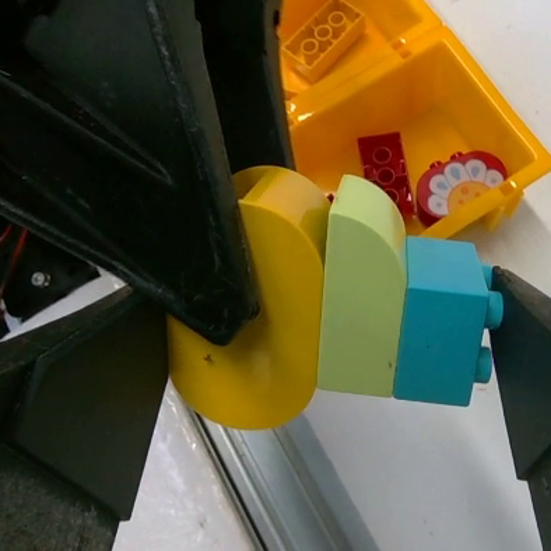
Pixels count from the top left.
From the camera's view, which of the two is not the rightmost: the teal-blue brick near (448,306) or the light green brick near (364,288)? the light green brick
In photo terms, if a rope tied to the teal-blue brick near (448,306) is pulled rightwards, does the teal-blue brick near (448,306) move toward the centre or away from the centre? away from the centre
